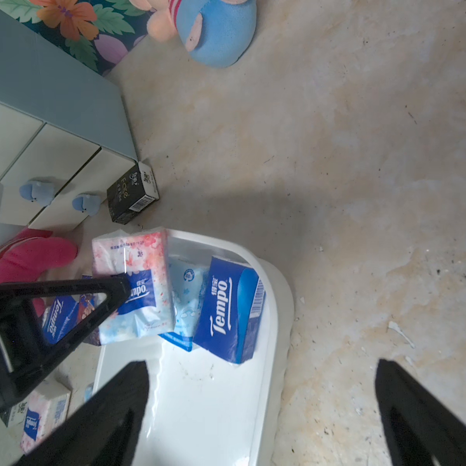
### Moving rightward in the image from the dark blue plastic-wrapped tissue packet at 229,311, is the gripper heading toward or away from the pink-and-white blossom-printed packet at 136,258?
away from

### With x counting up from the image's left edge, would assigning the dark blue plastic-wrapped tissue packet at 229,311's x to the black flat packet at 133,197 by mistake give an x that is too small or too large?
too large

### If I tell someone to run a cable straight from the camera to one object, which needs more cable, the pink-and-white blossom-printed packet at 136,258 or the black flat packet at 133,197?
the black flat packet

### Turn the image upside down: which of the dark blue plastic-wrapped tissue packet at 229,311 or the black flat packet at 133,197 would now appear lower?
the black flat packet

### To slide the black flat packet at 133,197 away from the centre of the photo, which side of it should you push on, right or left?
right

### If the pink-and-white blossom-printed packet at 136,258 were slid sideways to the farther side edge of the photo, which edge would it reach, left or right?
right

